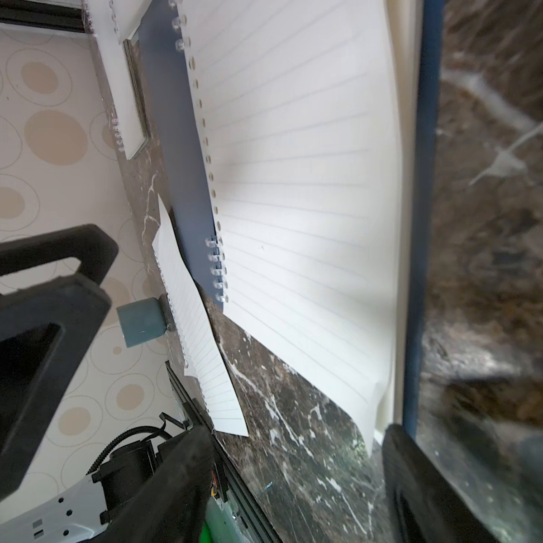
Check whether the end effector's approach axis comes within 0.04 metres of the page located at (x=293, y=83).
no
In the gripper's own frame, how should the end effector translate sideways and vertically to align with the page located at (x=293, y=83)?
0.2 centimetres left, then 9.5 centimetres up
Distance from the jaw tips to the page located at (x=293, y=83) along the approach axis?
about 6.4 centimetres
